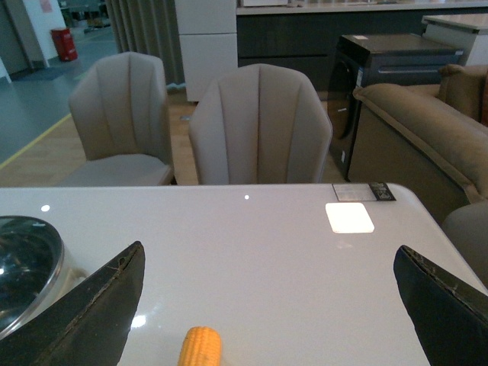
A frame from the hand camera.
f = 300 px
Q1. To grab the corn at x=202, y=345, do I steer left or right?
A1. left

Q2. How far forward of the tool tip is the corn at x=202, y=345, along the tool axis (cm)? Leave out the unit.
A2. 14.8

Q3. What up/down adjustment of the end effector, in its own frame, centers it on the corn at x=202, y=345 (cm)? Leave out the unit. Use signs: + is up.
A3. -28.4

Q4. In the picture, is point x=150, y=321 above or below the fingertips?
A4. below

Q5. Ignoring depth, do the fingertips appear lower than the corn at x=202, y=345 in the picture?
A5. no

